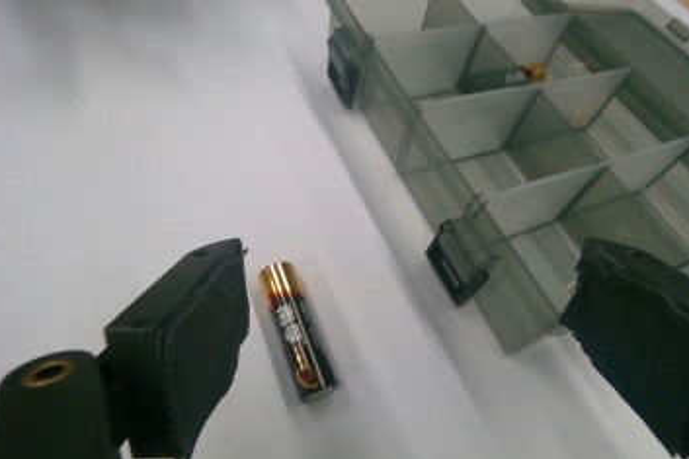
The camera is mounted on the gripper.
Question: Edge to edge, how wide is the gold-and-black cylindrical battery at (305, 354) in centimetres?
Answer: 1.2 cm

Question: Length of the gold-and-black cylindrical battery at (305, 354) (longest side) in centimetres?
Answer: 5.1 cm

